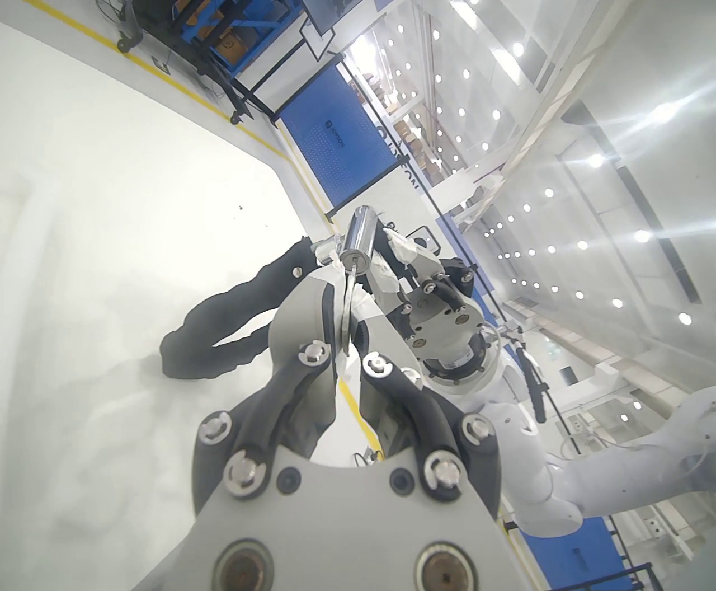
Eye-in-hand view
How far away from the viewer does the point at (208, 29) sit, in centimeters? Roughly 206.7 cm
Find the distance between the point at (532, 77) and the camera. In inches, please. Roughly 170.9 in
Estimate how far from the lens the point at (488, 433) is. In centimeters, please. Roughly 7.1 cm
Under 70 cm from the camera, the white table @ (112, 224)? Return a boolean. True
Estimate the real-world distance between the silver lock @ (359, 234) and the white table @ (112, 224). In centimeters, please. Roughly 31.0 cm
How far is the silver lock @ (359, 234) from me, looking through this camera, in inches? Roughly 5.8 in
